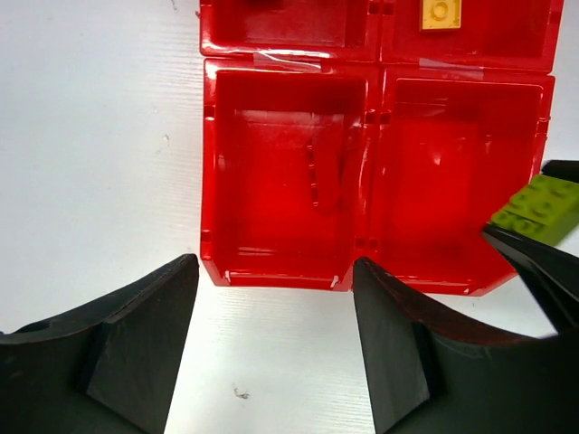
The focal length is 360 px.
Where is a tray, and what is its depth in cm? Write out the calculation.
Position in the image: (289, 276)
Edge pixels: (283, 286), (293, 68)
Size in pixels = sqrt((293 - 283)^2 + (286 - 68)^2) = 218 px
True size ≈ 17.0 cm
Distance = focal length * true size / size in pixels = 360 * 17.0 / 218 = 28.1 cm
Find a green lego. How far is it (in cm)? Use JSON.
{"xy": [538, 208], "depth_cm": 20.2}
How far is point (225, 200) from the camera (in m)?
0.282
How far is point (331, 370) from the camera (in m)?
0.357
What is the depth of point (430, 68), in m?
0.233
